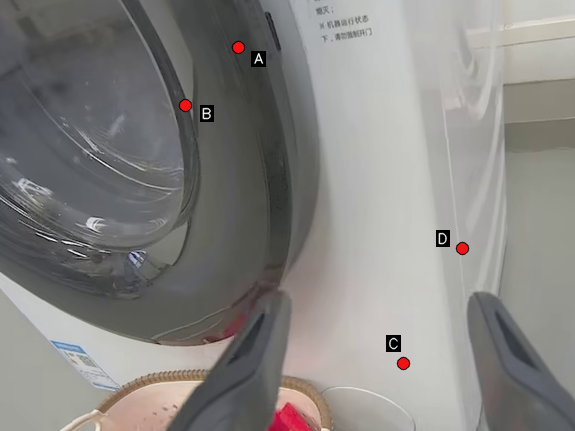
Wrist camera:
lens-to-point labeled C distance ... 35.3cm
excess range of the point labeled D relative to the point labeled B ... 6.4cm
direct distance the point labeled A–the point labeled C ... 26.9cm
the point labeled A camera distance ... 22.0cm
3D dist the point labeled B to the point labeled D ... 21.4cm
